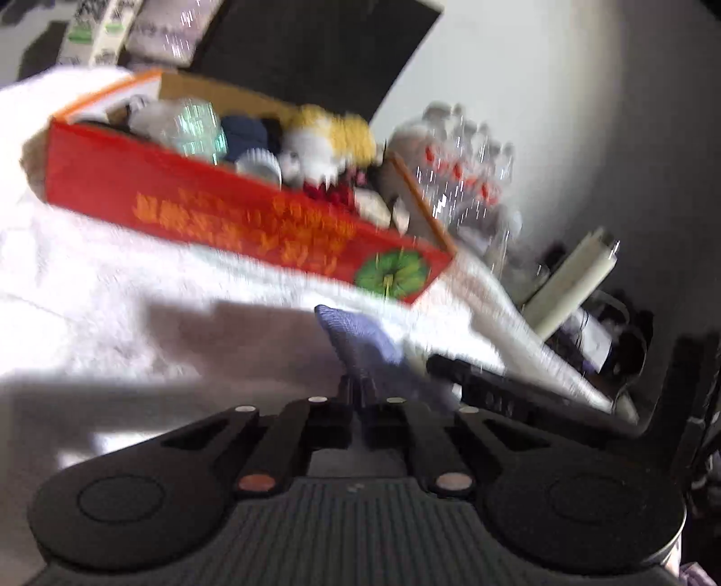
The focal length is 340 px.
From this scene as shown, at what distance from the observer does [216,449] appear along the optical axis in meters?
0.067

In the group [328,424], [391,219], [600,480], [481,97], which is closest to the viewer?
[600,480]

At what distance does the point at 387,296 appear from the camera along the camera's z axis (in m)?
0.272

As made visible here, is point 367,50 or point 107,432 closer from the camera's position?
point 107,432

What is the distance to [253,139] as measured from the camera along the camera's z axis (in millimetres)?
293

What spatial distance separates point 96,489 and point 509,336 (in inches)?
12.94

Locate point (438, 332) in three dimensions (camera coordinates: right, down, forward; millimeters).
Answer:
(69, 26, 281)

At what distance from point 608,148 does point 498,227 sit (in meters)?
0.366

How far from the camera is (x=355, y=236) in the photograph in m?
0.224

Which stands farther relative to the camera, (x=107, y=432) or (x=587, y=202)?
(x=587, y=202)

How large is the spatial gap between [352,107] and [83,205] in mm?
347

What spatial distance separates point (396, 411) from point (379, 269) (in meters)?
0.163

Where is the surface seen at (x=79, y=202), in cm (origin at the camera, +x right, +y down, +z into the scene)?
(-19.3, -6.9, 16.7)

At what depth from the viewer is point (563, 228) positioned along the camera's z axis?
68.0cm

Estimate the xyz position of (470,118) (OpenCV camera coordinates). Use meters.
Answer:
(0.202, -0.326, 0.512)

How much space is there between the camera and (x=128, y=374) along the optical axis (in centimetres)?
12.0

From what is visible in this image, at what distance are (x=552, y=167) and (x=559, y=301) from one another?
1.076ft

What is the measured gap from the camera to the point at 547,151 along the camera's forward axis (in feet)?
1.822

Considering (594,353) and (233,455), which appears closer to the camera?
(233,455)

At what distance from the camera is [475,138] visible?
20.75 inches

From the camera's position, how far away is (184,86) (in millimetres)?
295

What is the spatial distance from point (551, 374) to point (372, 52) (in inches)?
17.00

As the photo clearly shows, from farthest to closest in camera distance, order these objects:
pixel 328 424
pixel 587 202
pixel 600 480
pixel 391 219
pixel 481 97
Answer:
1. pixel 587 202
2. pixel 481 97
3. pixel 391 219
4. pixel 328 424
5. pixel 600 480
